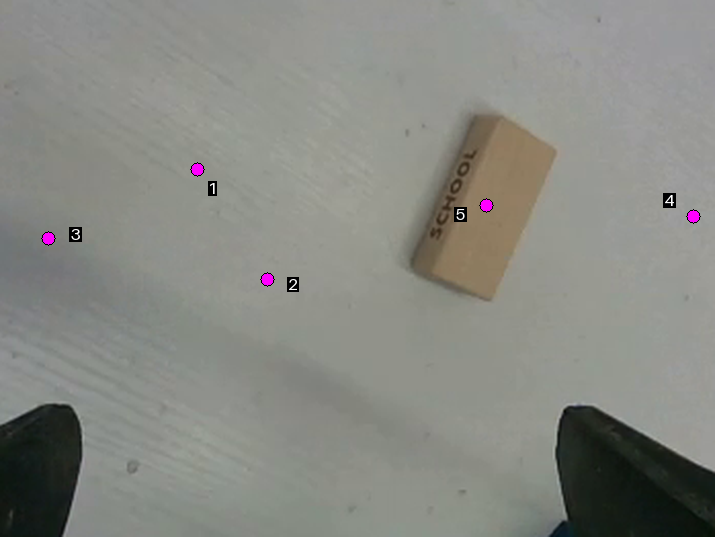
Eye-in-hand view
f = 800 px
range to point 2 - 26.2 cm
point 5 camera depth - 27.9 cm
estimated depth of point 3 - 22.8 cm
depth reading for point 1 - 24.5 cm
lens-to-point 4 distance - 34.7 cm
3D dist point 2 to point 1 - 4.2 cm
